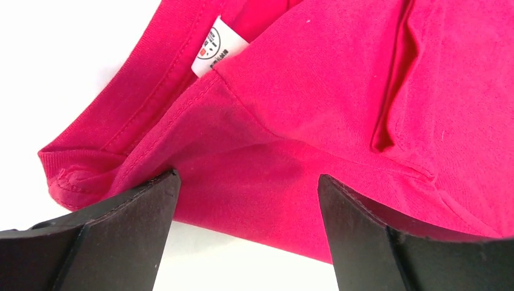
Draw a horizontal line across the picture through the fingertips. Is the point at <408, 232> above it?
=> no
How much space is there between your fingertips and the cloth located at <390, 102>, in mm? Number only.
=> 116
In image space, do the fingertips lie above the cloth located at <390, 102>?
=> no
